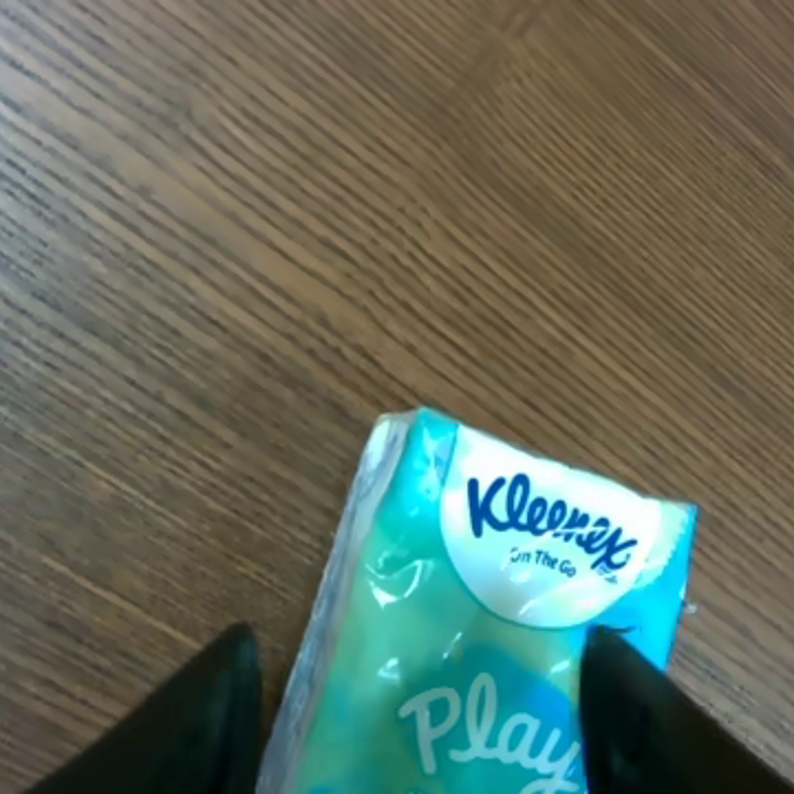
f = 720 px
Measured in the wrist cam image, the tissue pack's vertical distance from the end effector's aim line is 1 cm up.
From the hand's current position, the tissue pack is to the right.
